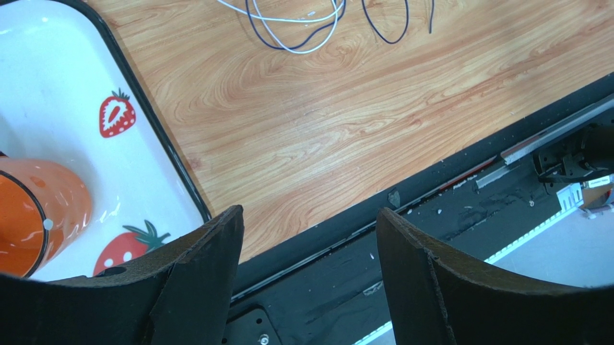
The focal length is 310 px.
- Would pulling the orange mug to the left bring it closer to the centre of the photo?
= no
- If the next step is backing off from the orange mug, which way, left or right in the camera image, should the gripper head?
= right
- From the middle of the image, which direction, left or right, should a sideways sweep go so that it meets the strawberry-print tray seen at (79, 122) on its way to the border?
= left
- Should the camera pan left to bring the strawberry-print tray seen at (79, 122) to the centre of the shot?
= yes
